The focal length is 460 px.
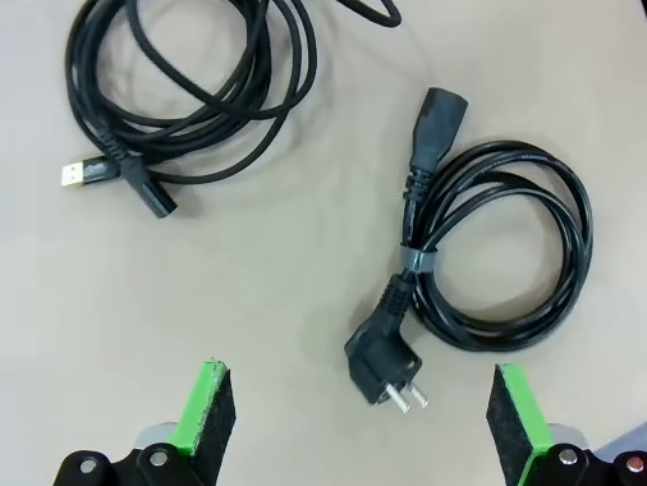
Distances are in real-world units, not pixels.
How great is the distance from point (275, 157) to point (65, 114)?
0.411 feet

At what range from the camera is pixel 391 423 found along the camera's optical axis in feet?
0.916

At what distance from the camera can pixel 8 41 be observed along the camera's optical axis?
0.217m

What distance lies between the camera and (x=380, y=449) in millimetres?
282

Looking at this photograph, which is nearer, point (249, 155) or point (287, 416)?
point (249, 155)

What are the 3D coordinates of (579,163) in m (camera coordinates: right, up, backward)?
(0.160, 0.051, -0.258)

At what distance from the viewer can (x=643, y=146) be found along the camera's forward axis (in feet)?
0.849

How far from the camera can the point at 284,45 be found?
23.5 centimetres

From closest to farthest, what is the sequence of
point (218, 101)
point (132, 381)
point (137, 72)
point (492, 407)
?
point (492, 407), point (218, 101), point (137, 72), point (132, 381)

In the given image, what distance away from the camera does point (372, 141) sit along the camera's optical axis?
24.7cm

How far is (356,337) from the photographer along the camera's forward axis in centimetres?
24.9

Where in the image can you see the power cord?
[498,242]

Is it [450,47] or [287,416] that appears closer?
[450,47]

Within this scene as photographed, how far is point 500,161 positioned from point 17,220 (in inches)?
11.12

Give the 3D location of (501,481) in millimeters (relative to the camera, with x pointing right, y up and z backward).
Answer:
(132, -178, -298)

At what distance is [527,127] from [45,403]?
13.89 inches

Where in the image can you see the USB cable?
(192, 63)

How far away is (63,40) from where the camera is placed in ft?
0.728

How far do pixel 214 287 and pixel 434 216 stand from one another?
0.126m
